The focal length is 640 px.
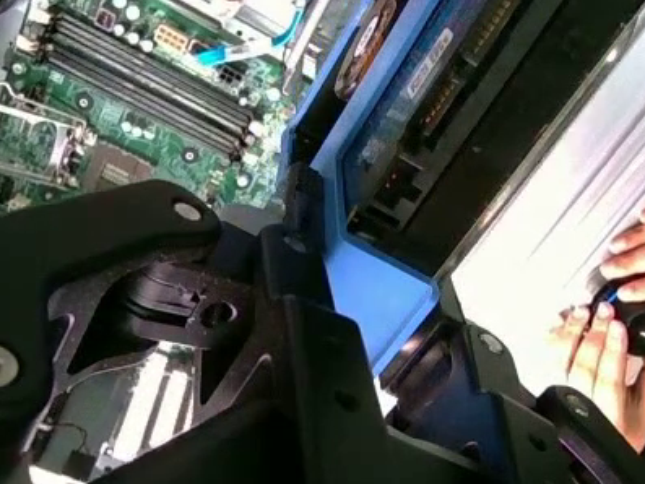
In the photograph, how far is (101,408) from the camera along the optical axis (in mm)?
430

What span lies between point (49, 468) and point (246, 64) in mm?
270

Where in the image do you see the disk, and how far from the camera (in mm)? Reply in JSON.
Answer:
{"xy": [454, 73], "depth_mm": 124}

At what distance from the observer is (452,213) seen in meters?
0.133

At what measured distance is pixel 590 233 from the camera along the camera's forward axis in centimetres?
48.3

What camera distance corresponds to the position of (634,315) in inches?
18.13

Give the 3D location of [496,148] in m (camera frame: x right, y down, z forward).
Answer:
(0.034, -0.018, 0.126)

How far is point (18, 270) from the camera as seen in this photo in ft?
0.256

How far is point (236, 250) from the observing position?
0.119 meters

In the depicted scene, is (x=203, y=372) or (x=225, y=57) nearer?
(x=203, y=372)

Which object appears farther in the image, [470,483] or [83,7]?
[83,7]

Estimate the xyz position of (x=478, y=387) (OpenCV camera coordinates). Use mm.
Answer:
(27, 25, 110)

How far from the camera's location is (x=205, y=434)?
75 millimetres

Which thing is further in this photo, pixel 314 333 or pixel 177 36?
pixel 177 36

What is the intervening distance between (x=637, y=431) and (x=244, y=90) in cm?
39.9

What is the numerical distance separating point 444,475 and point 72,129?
1.303ft

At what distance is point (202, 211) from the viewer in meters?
0.113
